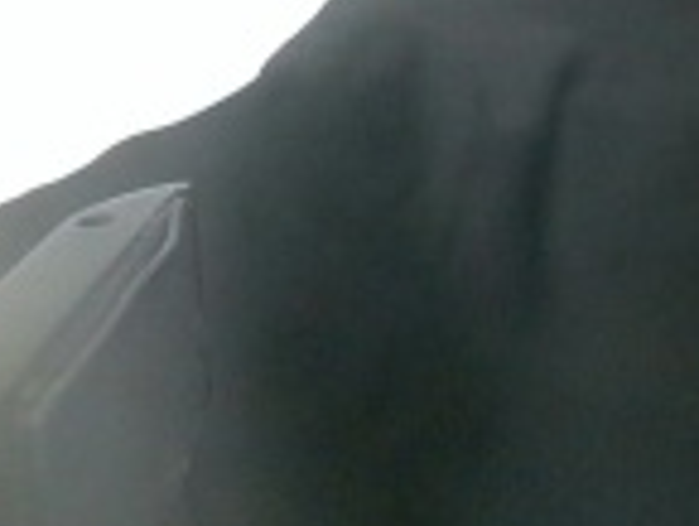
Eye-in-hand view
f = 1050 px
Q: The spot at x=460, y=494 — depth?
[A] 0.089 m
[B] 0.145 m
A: [B]
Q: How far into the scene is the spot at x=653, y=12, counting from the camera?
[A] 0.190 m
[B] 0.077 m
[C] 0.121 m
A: [A]
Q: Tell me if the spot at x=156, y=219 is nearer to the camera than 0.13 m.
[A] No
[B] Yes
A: [B]
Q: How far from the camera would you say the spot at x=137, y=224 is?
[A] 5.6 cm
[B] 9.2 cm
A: [B]
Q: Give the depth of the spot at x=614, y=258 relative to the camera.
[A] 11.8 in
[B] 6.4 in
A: [B]
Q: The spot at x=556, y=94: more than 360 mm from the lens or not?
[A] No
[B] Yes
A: [A]
